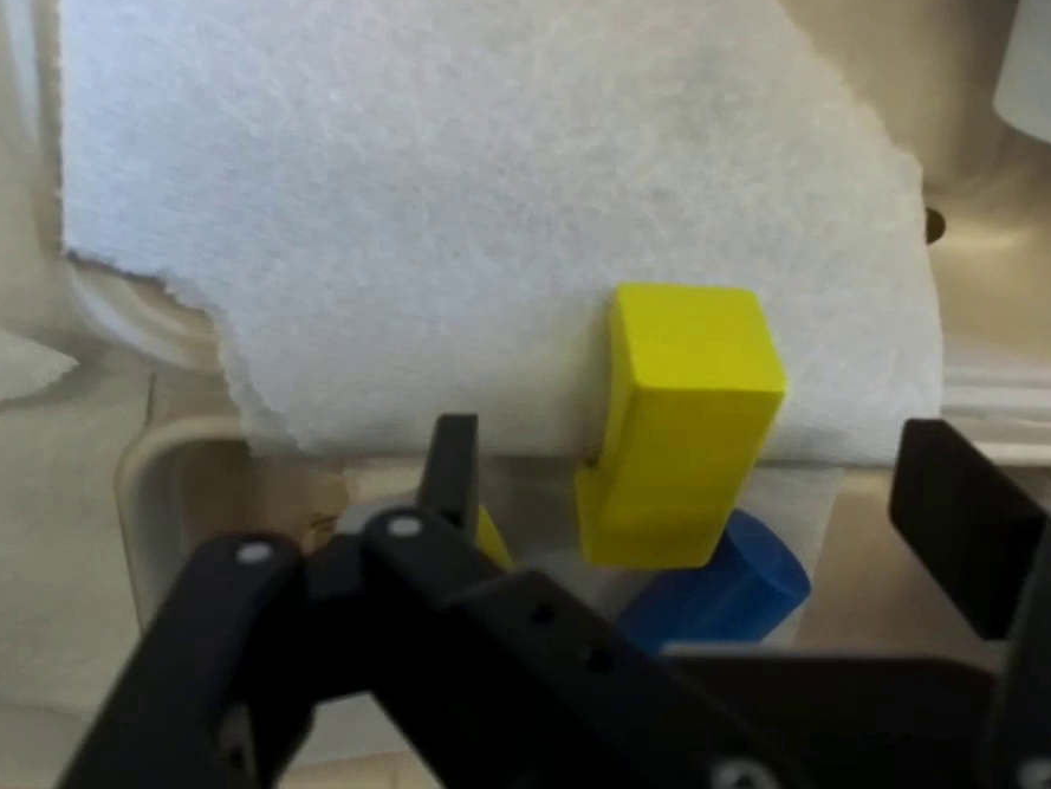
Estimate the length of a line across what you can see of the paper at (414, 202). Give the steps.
True size ≈ 17.6 cm
Endpoints: (62, 202), (921, 202)
Size in pixels = 921 - 62 = 859 px
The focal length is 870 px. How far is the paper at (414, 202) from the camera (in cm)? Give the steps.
Depth = focal length * true size / size in pixels = 870 * 17.6 / 859 = 17.8 cm
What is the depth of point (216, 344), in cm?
16.8
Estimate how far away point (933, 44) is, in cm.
18.7
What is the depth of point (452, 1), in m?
0.163
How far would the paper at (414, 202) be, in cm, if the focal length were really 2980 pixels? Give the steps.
Depth = focal length * true size / size in pixels = 2980 * 17.6 / 859 = 61.1 cm
